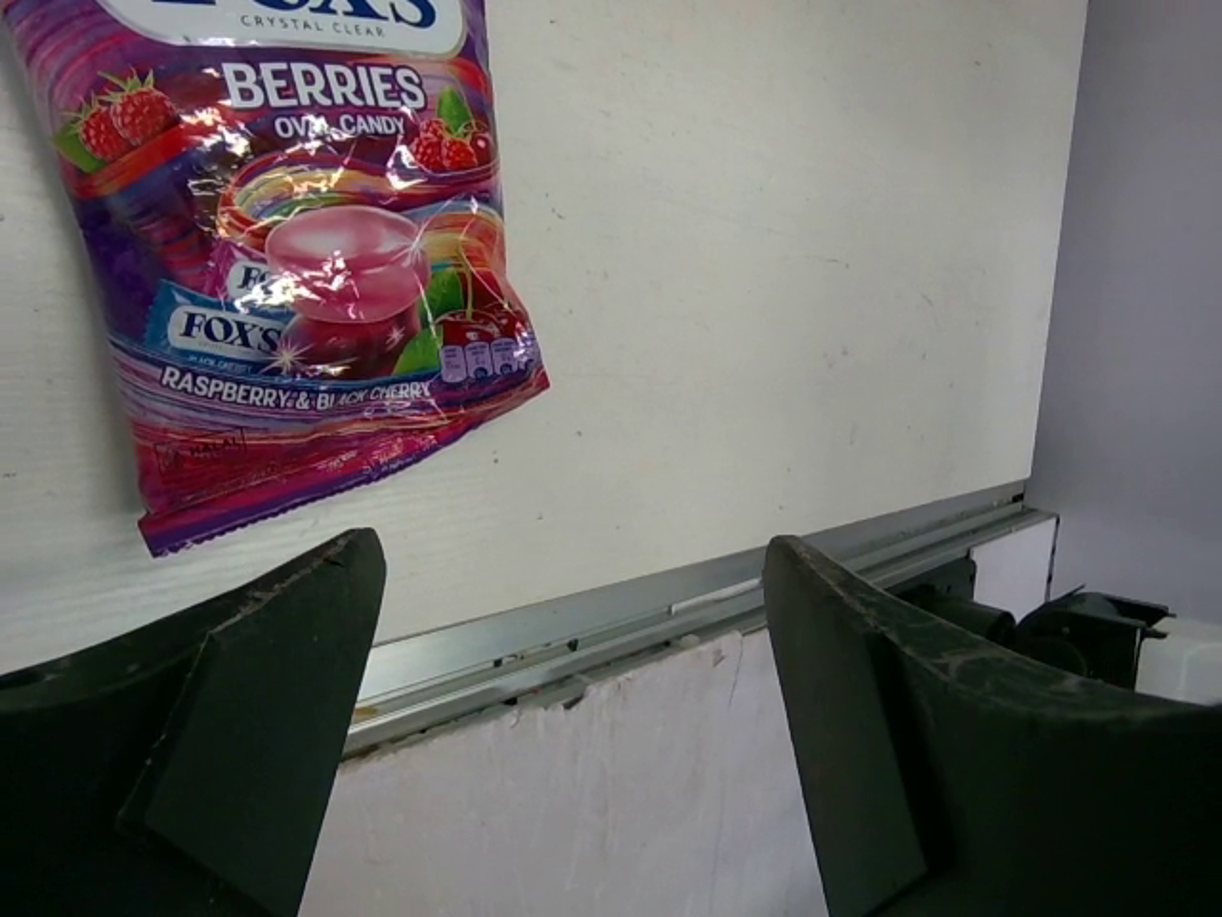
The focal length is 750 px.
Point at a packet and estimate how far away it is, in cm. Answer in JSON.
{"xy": [277, 163], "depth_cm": 18.7}
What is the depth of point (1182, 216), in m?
0.620
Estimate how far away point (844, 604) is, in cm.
10.3
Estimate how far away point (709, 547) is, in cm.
38.0
